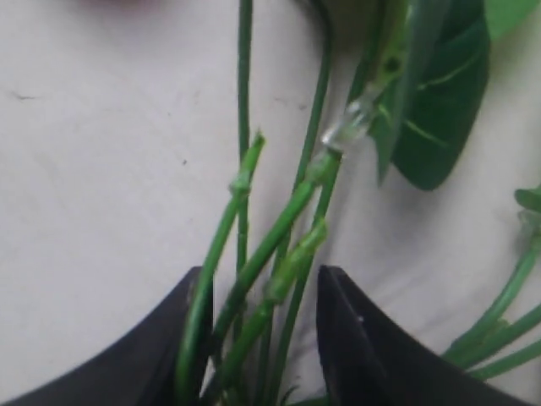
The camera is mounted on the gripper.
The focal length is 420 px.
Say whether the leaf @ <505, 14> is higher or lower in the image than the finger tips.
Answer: Higher.
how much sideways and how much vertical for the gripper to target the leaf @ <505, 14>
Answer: Right by 2.5 inches, up by 3.0 inches.
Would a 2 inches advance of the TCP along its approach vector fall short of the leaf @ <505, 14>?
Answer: Nope.
